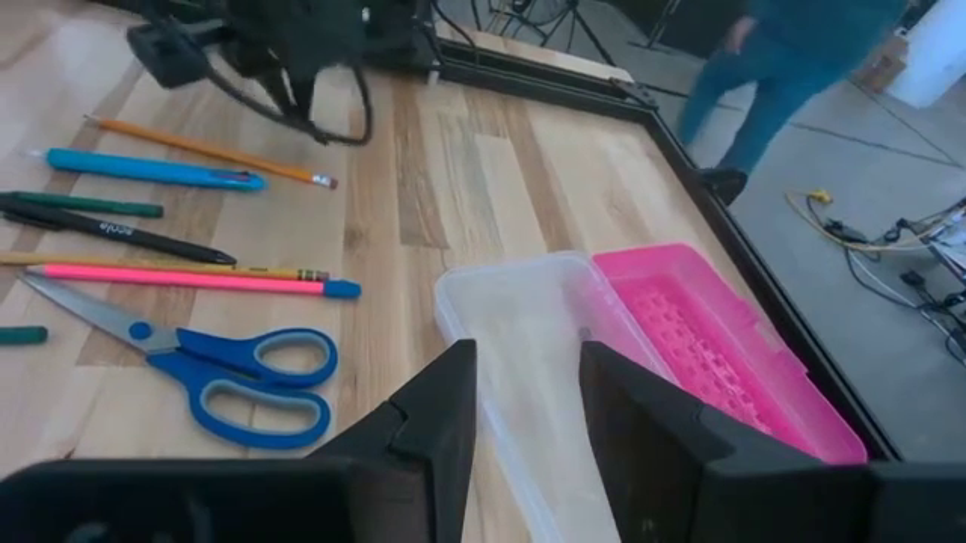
Is the green pen at column 55, row 201 less than 700 mm away from the gripper tips or not? Return a boolean.
Answer:
True
fingertips to the pink marker, forward component along the gripper's pointing direction only? I need it in millimetres.
Answer:
210 mm
In the wrist view, how should the gripper be shifted to sit in line with the grey-blue pen at column 65, row 159? I need it in millimetres.
Answer:
294 mm left and 13 mm up
How far left or right of the fingertips is the pink marker? I need it in millimetres.
Answer:
112 mm left
In the approach direction, what's the distance between the fingertips and the grey-blue pen at column 65, row 159? I need it in millimetres.
Answer:
239 mm
